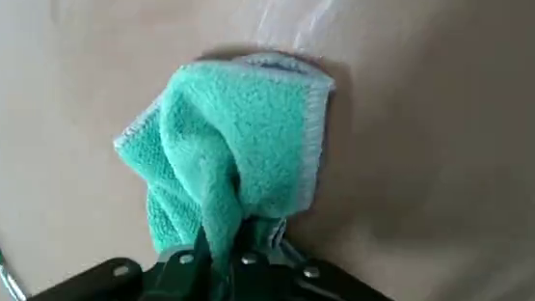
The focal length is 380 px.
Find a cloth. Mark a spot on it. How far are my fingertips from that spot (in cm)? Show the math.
Where the fingertips would meet: pixel (229, 229), depth ~ 15.6 cm
Cloth: pixel (225, 146), depth ~ 12.8 cm
Forward = object depth - fingertip depth = 12.8 - 15.6 = -2.8 cm
Right of the fingertips ~ 0.0 cm
Down from the fingertips ~ -3.8 cm
Straight-line distance = sqrt(forward**2 + right**2 + down**2) = sqrt((-2.8)**2 + 0.0**2 + (-3.8)**2) = 4.7 cm
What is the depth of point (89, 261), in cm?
24.1
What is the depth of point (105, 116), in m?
0.176
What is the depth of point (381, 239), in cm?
13.8
